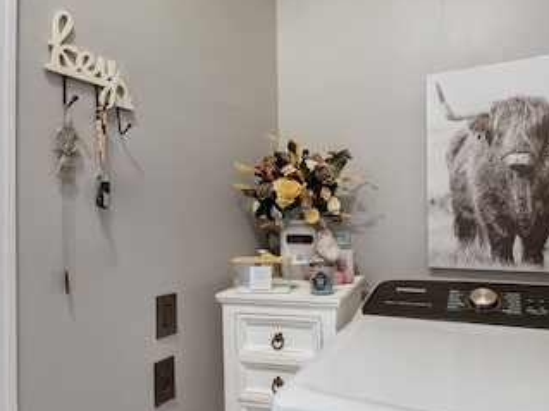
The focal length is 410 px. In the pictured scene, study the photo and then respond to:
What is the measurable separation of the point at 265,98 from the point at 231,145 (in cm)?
34

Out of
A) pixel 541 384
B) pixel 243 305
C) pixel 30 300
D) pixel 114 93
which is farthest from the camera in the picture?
pixel 243 305

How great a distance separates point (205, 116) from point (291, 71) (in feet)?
1.91

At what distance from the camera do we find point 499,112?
1.43 meters

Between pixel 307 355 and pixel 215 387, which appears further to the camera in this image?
pixel 215 387

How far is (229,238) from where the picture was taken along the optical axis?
62.0 inches

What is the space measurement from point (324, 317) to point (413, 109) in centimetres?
91

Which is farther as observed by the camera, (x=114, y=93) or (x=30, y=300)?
(x=114, y=93)

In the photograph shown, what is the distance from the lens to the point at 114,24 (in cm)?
112

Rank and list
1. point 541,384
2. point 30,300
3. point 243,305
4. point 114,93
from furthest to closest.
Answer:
point 243,305 → point 114,93 → point 30,300 → point 541,384

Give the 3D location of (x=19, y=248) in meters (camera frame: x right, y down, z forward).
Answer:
(-0.55, 0.09, 0.88)

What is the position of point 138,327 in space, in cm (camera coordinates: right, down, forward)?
(-39, 35, 115)

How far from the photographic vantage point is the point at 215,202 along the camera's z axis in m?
1.50

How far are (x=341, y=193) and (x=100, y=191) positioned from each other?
0.99 metres

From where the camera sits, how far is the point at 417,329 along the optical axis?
1026 millimetres

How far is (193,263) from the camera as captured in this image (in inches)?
53.9

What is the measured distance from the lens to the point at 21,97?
2.95 ft

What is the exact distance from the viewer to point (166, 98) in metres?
1.28

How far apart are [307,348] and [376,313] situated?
0.76ft

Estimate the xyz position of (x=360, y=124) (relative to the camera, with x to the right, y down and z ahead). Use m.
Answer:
(0.36, -0.33, 1.69)

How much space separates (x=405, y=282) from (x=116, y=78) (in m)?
1.06

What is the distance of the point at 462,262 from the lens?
147cm

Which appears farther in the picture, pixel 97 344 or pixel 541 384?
pixel 97 344
